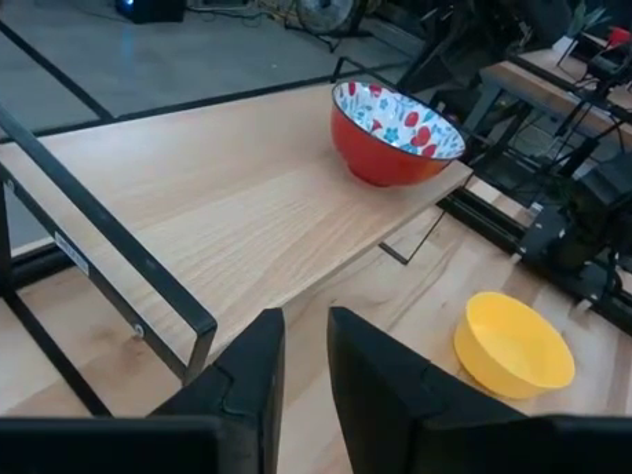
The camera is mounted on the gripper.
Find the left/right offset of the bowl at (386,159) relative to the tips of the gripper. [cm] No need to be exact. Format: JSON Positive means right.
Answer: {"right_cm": 8}
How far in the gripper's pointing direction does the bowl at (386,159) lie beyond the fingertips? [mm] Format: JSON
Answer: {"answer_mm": 257}
